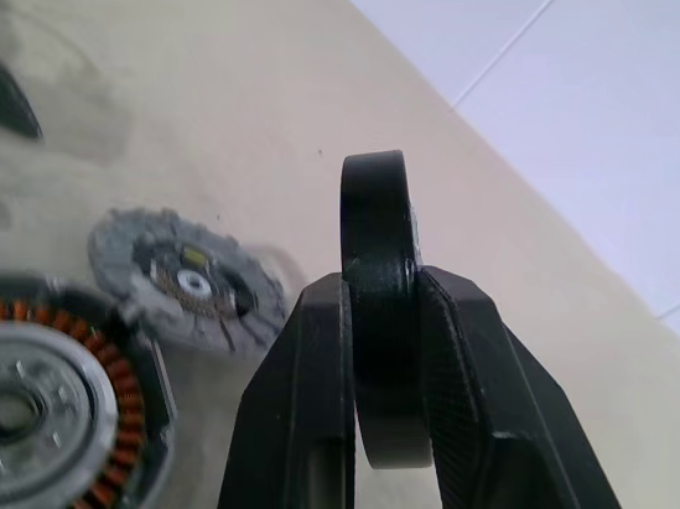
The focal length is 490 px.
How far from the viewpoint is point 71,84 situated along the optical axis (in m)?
0.263

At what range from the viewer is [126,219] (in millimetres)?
196

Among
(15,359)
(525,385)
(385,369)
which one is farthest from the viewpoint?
(15,359)

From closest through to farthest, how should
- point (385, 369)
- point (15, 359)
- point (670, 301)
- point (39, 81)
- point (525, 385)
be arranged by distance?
1. point (525, 385)
2. point (385, 369)
3. point (15, 359)
4. point (39, 81)
5. point (670, 301)

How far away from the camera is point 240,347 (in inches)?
7.11

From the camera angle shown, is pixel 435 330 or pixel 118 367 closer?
pixel 435 330

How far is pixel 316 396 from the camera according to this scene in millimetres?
63

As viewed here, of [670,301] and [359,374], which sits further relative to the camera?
[670,301]

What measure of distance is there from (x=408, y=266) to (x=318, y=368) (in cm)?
3.3

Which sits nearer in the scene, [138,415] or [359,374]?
[359,374]

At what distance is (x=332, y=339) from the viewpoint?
0.070m

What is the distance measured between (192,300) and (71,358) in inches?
1.80

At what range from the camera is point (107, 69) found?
287 millimetres

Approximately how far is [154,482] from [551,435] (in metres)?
0.126

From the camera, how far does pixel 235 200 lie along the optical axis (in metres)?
0.278

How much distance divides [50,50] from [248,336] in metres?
0.212

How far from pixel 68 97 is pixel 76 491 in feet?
0.680

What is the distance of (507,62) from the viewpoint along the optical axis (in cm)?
59.5

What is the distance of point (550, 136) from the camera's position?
605 mm

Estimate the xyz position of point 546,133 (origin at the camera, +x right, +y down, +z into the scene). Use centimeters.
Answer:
(25.7, -15.1, 60.5)

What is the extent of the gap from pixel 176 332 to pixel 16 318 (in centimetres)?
4.8

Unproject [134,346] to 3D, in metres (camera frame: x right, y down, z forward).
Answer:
(-0.068, 0.030, 0.161)

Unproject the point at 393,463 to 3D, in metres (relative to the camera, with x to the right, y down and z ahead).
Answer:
(0.011, 0.042, 0.099)
